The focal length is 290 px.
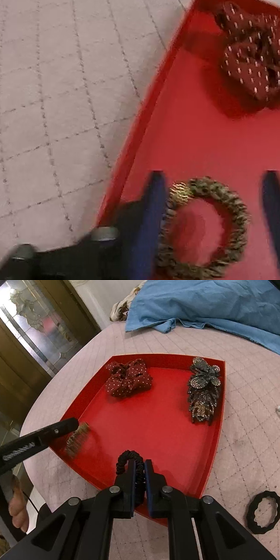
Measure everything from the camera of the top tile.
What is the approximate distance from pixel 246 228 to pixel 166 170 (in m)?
0.06

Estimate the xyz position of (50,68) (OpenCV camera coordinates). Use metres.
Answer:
(-0.071, -0.051, 0.208)

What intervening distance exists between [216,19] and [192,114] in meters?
0.08

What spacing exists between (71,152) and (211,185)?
0.09 m

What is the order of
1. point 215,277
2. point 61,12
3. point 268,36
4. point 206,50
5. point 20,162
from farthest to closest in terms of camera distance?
point 61,12
point 206,50
point 268,36
point 20,162
point 215,277

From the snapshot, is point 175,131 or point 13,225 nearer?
point 13,225

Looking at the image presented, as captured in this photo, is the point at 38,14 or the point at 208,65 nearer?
the point at 208,65

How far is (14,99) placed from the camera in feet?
0.64

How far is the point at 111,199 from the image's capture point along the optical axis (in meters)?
0.14

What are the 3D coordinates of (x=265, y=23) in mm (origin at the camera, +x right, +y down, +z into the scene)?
(100, -96, 202)

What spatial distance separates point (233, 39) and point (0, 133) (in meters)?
0.18

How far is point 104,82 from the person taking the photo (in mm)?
204

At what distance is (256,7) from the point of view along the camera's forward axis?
216 mm

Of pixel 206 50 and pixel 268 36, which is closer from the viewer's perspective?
pixel 268 36

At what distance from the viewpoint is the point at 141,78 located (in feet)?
0.68

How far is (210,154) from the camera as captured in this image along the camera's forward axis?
0.582ft

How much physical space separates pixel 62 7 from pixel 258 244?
25.1 centimetres

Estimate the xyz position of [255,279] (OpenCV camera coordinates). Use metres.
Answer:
(0.061, 0.084, 0.143)

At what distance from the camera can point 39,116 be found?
0.19m

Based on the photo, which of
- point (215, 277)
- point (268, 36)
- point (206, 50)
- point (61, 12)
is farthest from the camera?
point (61, 12)

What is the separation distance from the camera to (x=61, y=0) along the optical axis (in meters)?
0.25

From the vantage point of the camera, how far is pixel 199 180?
0.540 ft

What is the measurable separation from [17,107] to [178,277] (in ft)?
0.49
